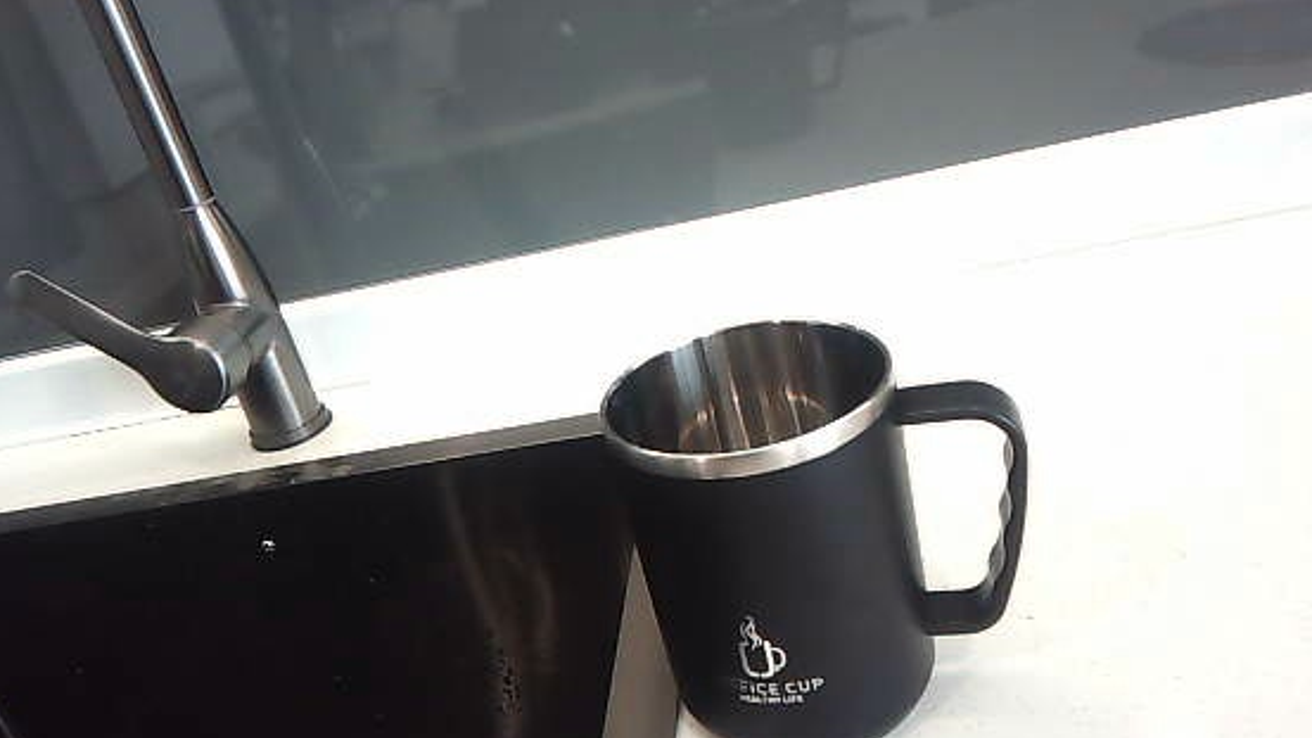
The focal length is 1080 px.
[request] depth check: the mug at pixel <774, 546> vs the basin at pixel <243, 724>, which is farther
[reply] basin
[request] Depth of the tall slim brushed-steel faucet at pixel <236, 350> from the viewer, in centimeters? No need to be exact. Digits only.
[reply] 56
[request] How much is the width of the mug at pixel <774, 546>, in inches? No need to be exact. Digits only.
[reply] 4
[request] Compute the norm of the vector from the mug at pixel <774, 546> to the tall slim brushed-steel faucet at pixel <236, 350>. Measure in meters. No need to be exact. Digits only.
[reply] 0.37
